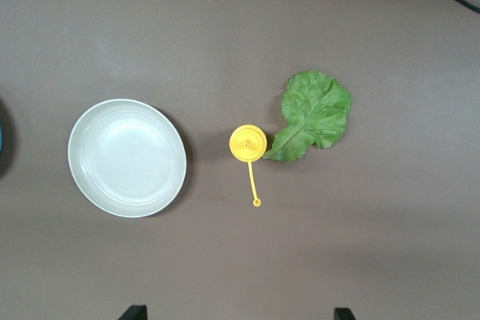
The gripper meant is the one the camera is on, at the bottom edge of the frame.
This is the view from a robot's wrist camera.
remaining gripper advance to the leaf near (316, 102)?
376 millimeters
Give the lateral move that would center the gripper on the leaf near (316, 102).
right by 99 millimeters
